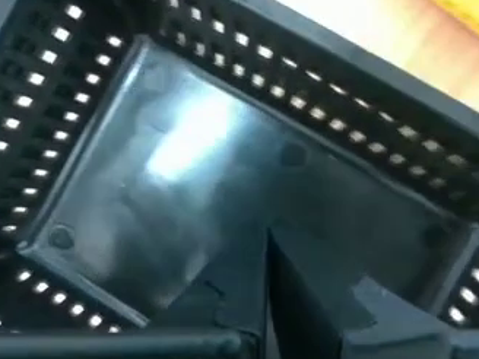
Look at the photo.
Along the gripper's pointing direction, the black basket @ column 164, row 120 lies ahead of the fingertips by 4.2 in.
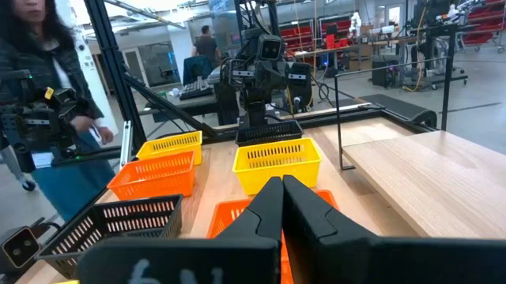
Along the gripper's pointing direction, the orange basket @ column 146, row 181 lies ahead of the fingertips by 12.6 in.
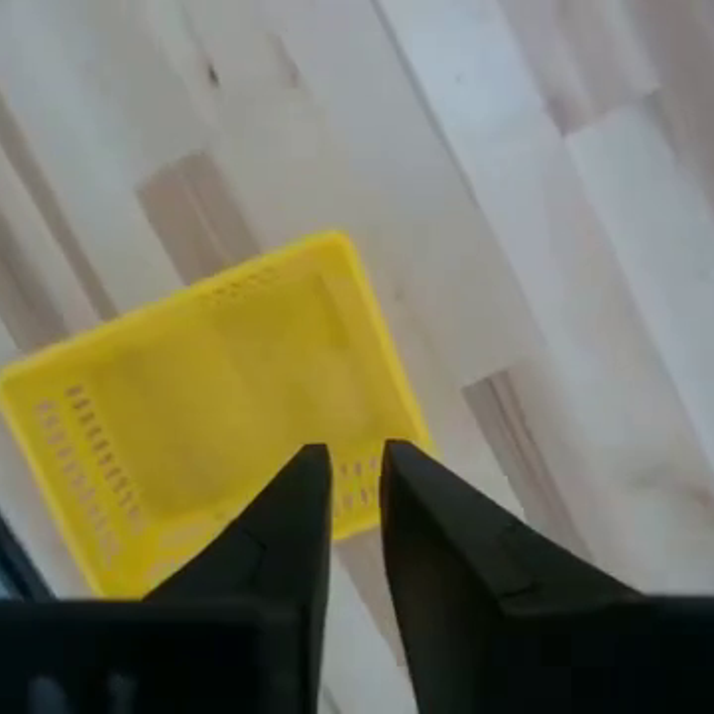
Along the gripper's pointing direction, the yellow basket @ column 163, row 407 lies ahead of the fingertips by 7.5 in.
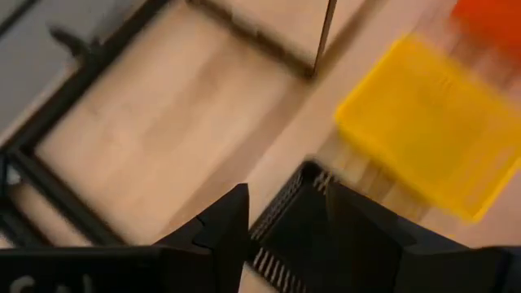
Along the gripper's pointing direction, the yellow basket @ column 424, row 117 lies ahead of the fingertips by 7.5 in.
